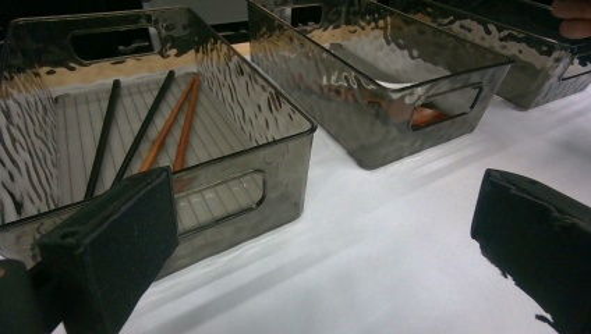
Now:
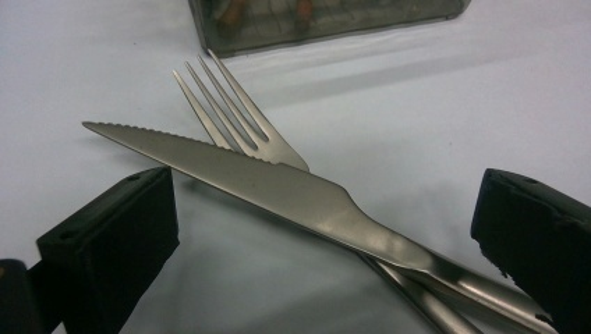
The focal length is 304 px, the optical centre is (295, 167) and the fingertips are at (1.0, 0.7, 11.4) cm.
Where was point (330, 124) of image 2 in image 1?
out of view
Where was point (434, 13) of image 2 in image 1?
[276, 221]
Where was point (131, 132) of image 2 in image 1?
out of view
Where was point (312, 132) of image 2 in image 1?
out of view
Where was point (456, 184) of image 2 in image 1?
out of view
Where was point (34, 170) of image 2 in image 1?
out of view
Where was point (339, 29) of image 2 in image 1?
[194, 258]
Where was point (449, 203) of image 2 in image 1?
out of view
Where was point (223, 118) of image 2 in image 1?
out of view
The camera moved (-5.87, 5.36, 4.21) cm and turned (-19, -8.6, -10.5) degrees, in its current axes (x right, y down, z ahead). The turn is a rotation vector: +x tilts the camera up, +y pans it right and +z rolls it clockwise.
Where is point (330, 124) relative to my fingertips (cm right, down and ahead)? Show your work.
Match in image 1: out of view, so can't triangulate
Depth ≈ 13.5 cm
Right of the camera = (x - centre x) · depth / focal length = (330 - 295) · 13.5 / 304 = 1.6 cm
Down from the camera = (y - centre y) · depth / focal length = (124 - 167) · 13.5 / 304 = -1.9 cm
From the fingertips = (right, down, depth) - fingertips = (1.6, -1.9, 13.5) - (1.0, 0.7, 11.4) = (0.6, -2.6, 2.1) cm
Between the fingers? no
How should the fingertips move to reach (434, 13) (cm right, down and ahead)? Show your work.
Match in image 1: (276, 221)
Lens distortion: small
Without the rotation = (276, 221) rotated by (19, 8.6, 10.5) degrees = (322, 119)
Parallax in x = 322 - 434 = -112 px
Pixels from centre = 322 - 295 = 27 px
Depth = (focal length · move right - pixels from centre · move ahead) / parallax = (304 · (-5.87) - 27 · 4.21) / (-112) = (-1784.48 - 113.67) / (-112) = -1898.15 / (-112) = 16.9 cm
Right of the camera ≈ 7.8 cm
Down from the camera ≈ -8.7 cm
From the fingertips = (right, down, depth) - fingertips = (7.8, -8.7, 16.9) - (1.0, 0.7, 11.4) = (6.8, -9.4, 5.5) cm
Between the fingers? no
